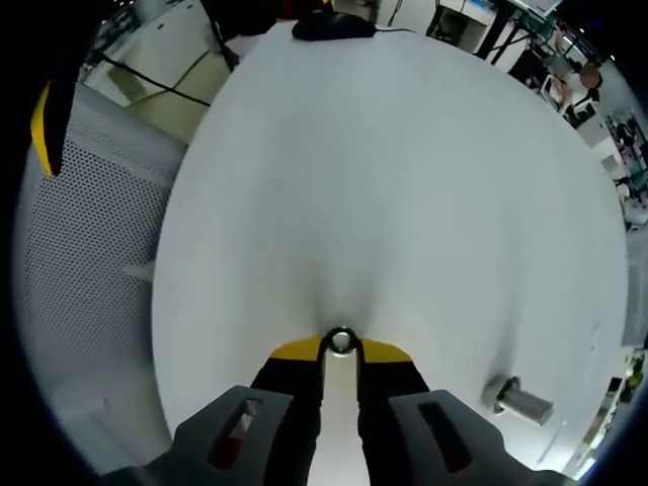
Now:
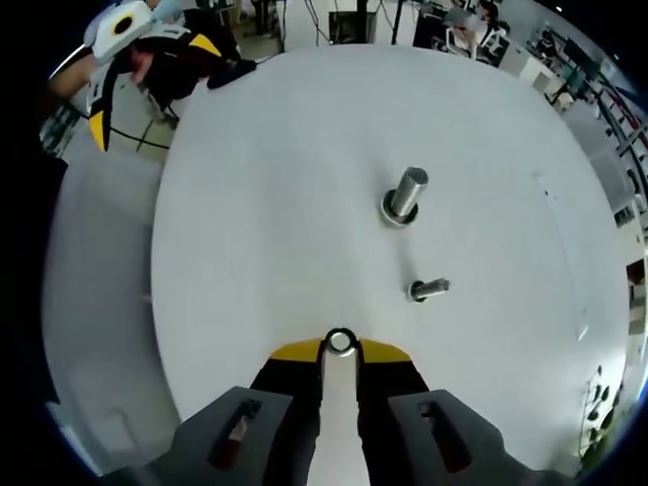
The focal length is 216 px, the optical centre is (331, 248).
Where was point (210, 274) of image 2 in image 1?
hidden
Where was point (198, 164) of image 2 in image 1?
[245, 189]
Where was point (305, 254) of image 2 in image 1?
hidden
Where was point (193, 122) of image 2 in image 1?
[254, 83]
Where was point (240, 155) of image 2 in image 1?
[335, 216]
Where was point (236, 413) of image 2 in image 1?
on the gripper
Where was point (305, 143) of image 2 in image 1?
[452, 248]
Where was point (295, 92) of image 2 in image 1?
[441, 114]
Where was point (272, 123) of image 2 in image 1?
[406, 165]
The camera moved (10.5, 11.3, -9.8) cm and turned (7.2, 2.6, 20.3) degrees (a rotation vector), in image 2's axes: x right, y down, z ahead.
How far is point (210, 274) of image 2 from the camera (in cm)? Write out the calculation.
Same point in image 1: hidden, so can't triangulate
Depth by eye ~ 19.0 cm
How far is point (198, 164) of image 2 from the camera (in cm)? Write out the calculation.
Same point in image 1: (245, 189)
Lens distortion: too large to triangulate
Depth by eye ~ 23.4 cm
